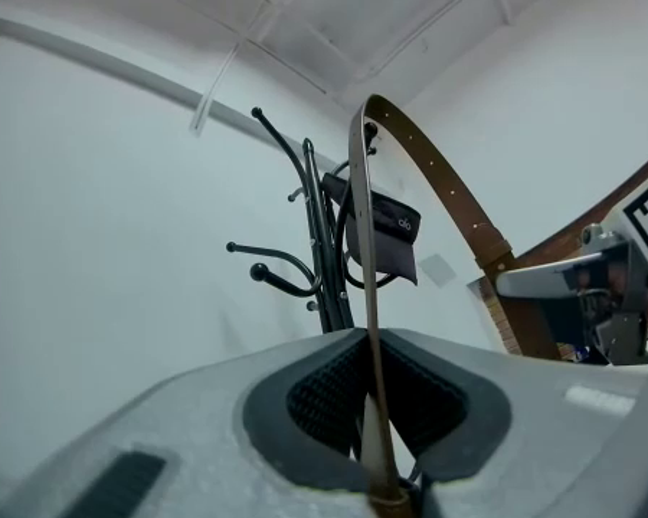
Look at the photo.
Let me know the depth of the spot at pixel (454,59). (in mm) It's about 1226 millimeters away.
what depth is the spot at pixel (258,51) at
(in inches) It's about 44.0 inches away.
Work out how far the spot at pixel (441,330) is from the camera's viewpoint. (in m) Close to 1.055 meters.
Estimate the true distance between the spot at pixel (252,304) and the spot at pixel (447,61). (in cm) Just about 234.0 centimeters.
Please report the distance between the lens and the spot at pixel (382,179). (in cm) I'd say 140.8 centimeters.
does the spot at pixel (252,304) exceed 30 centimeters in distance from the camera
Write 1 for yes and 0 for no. 1
